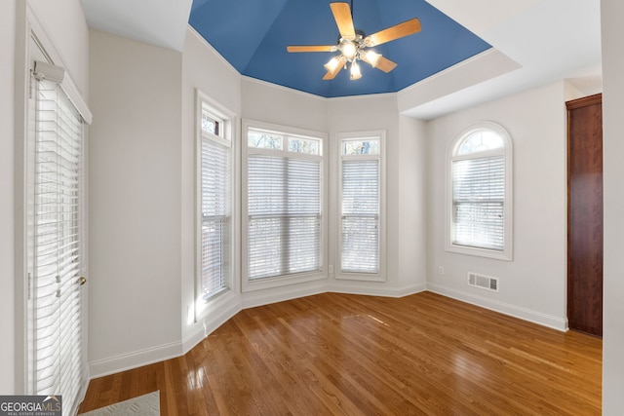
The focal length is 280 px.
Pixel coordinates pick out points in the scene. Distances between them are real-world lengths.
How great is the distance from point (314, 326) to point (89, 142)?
2.78 metres

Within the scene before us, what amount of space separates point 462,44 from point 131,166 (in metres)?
3.65

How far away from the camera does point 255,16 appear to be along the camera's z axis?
2973mm

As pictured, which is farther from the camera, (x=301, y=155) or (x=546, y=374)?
(x=301, y=155)

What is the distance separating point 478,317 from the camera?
11.3 feet

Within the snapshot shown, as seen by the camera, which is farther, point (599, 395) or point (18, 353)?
point (599, 395)

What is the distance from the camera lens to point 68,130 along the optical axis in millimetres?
1712

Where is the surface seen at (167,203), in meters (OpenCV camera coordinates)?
(-1.31, -0.04, 2.48)

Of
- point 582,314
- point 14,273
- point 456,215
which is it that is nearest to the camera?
point 14,273

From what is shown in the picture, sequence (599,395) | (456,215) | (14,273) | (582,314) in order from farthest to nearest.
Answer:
(456,215) → (582,314) → (599,395) → (14,273)

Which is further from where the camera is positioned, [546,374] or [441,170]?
[441,170]

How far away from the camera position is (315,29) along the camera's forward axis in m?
3.35

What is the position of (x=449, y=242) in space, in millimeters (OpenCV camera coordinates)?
(2102, 520, 4195)

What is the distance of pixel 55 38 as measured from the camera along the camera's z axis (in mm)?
1496

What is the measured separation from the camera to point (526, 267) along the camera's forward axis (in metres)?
3.40

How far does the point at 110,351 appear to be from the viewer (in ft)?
7.48

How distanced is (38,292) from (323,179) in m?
3.46

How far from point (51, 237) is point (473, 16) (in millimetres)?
3286

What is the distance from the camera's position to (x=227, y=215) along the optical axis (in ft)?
11.3

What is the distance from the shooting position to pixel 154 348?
2.44 metres

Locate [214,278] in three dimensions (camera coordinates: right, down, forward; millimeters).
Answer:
(-1150, 824, 3232)

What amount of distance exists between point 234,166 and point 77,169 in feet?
5.55

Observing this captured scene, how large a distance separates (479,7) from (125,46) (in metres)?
2.89
